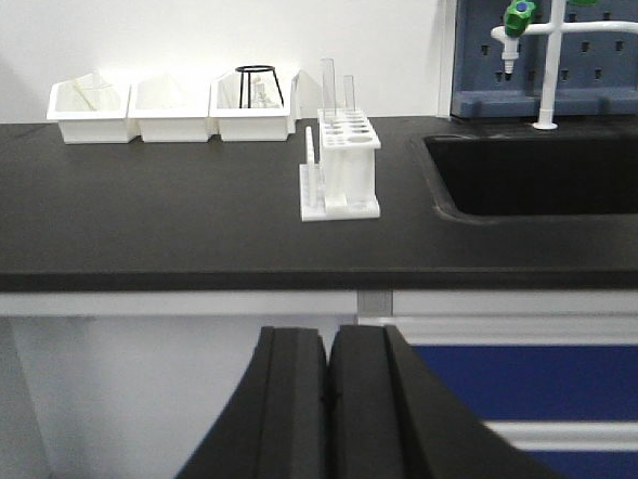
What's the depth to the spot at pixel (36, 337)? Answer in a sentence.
The spot at pixel (36, 337) appears at a camera distance of 104.1 cm.

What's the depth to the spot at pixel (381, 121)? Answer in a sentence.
The spot at pixel (381, 121) appears at a camera distance of 116.2 cm.

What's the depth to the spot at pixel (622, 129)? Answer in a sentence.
The spot at pixel (622, 129) appears at a camera distance of 101.6 cm.

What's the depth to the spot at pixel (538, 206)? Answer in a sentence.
The spot at pixel (538, 206) appears at a camera distance of 105.4 cm.

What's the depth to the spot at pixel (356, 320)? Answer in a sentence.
The spot at pixel (356, 320) appears at a camera distance of 59.3 cm.

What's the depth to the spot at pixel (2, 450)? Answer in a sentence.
The spot at pixel (2, 450) appears at a camera distance of 102.5 cm.

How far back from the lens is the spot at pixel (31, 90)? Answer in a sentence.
In this image, the depth of the spot at pixel (31, 90) is roughly 125.8 cm.

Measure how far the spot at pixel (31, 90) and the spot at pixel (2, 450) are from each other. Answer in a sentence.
A straight line from the spot at pixel (31, 90) to the spot at pixel (2, 450) would be 78.1 cm long.

